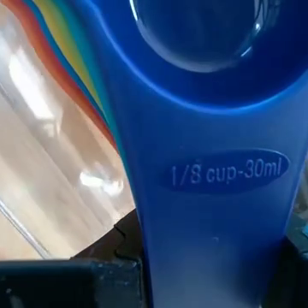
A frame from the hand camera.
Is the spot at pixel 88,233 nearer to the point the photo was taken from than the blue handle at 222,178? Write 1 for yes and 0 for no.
0
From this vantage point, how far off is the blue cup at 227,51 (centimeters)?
5.9 cm.
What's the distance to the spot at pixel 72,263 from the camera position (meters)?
0.037 m.
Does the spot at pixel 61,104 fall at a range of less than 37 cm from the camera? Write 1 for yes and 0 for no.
1
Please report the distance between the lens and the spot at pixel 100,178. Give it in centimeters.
21.4 cm.
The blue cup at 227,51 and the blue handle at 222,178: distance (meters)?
0.027 m.
